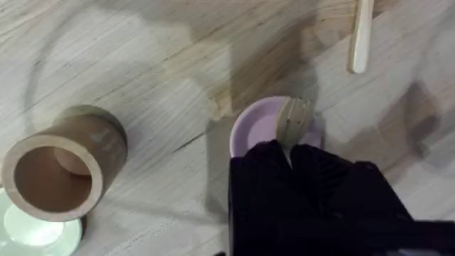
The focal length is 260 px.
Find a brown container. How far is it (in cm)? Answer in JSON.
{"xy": [64, 163], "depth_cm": 20.1}
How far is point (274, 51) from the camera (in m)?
0.211
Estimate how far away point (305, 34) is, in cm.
21.0
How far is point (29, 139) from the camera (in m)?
0.151
